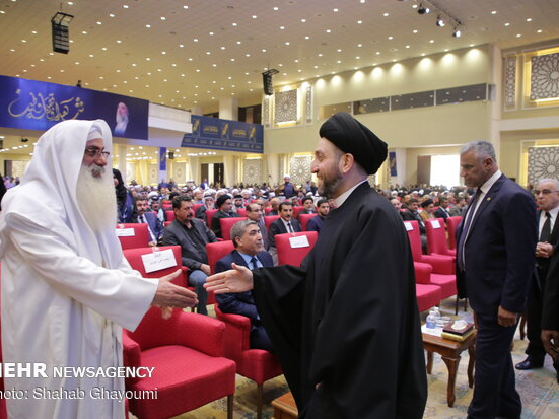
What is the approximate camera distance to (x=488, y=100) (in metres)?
16.9

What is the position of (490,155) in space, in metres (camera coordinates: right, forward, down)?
(1.25, 2.41, -0.32)

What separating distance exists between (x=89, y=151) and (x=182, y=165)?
3491 cm

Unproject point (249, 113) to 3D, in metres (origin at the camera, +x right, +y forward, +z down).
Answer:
(-2.21, 29.54, -7.00)

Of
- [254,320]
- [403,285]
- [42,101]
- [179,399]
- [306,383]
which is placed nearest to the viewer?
[403,285]

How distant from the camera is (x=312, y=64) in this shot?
20799 mm

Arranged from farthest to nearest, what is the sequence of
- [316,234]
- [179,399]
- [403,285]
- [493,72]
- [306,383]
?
[493,72], [316,234], [179,399], [306,383], [403,285]

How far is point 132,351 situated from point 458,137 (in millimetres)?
18335

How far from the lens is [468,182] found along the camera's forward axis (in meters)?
2.52

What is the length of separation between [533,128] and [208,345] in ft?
60.6

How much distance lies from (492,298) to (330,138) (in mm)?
1512

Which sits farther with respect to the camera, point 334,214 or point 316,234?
point 316,234

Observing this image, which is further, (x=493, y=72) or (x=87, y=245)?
(x=493, y=72)

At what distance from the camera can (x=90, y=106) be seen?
12.7m

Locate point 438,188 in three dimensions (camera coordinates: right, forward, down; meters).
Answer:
(7.07, 18.07, -0.95)

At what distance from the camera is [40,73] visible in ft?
73.0

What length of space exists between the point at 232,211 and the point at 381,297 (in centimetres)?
563

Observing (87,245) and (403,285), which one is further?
(87,245)

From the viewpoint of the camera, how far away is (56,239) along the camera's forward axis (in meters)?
1.43

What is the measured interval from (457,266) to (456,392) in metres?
1.04

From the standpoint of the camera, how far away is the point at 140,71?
72.7ft

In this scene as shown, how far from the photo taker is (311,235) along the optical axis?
13.9ft

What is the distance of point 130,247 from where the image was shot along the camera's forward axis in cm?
445
